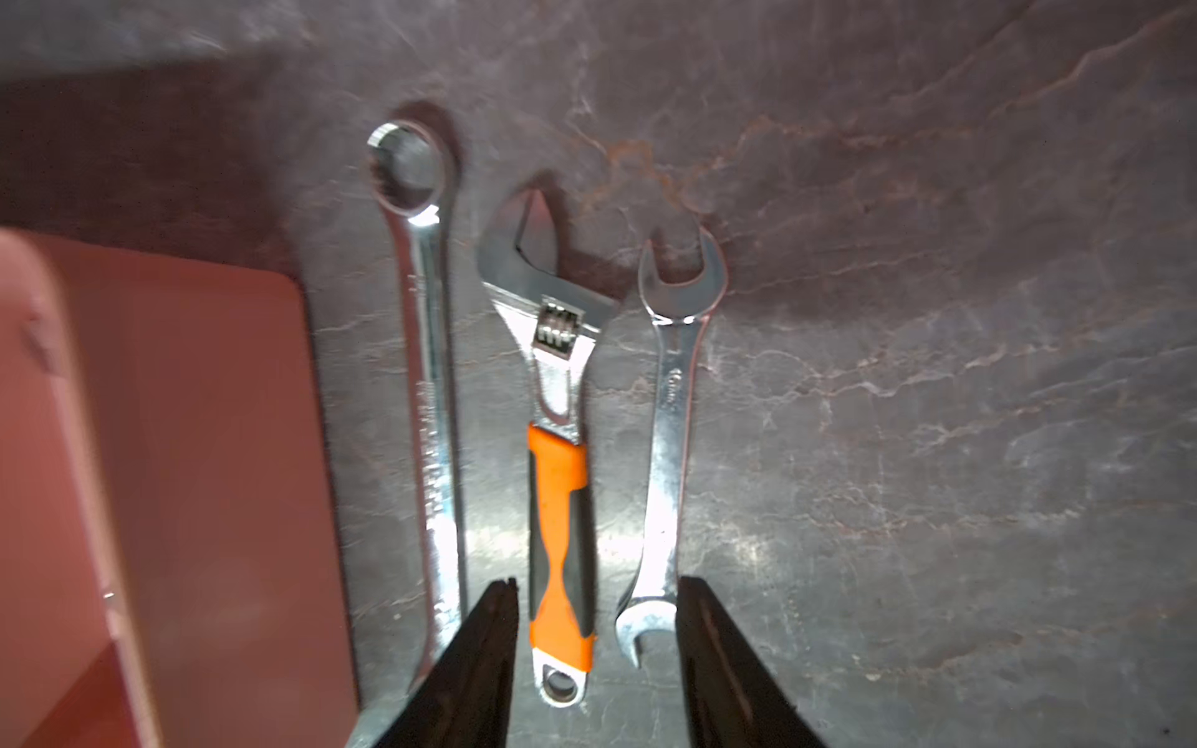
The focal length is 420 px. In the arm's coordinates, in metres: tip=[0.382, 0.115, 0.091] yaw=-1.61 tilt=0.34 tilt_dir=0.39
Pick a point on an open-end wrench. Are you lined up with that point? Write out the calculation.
Open-end wrench: pixel (670, 421)
Where the gripper would land: (623, 461)
Gap right in the image ≈ 0.019 m
Gap up in the image ≈ 0.019 m
Image right, in the arm's axes = (cos(yaw), sin(yaw)) = (cos(-1.61), sin(-1.61)) = (-0.039, -0.999)
Image up, in the arm's axes = (-sin(yaw), cos(yaw)) = (0.999, -0.039)
Move = gap right · image right + gap up · image up = 0.019 · (-0.039, -0.999) + 0.019 · (0.999, -0.039) = (0.018, -0.020) m
New position = tip + move = (0.382, 0.115) + (0.018, -0.020) = (0.400, 0.095) m
Length of the move = √(0.018² + (-0.020)²) = 0.027 m
Lined up (within 0.02 m)? 0.027 ≥ 0.02, so no
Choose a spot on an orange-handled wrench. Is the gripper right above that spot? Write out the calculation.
Orange-handled wrench: pixel (561, 504)
Where the gripper would land: (623, 461)
Gap right in the image ≈ -0.024 m
Gap up in the image ≈ -0.013 m
Image right, in the arm's axes = (cos(yaw), sin(yaw)) = (cos(-1.61), sin(-1.61)) = (-0.039, -0.999)
Image up, in the arm's axes = (-sin(yaw), cos(yaw)) = (0.999, -0.039)
Move = gap right · image right + gap up · image up = -0.024 · (-0.039, -0.999) + (-0.013) · (0.999, -0.039) = (-0.012, 0.024) m
New position = tip + move = (0.382, 0.115) + (-0.012, 0.024) = (0.370, 0.139) m
Length of the move = √((-0.012)² + 0.024²) = 0.027 m
Lined up (within 0.02 m)? 0.027 ≥ 0.02, so no
